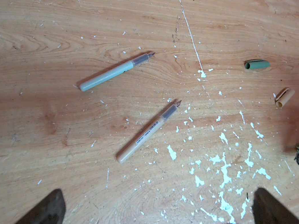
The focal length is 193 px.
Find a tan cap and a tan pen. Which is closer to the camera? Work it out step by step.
Tan cap: pixel (284, 98), depth ≈ 38.9 cm
Tan pen: pixel (147, 131), depth ≈ 26.8 cm
Comparison: 26.8 < 38.9
Closer: tan pen
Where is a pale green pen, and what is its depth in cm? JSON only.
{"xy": [116, 71], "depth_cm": 27.7}
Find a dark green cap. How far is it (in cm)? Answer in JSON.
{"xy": [256, 65], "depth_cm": 38.8}
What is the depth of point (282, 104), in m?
0.38
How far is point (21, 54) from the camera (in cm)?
24.9
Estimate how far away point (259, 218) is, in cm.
9.0
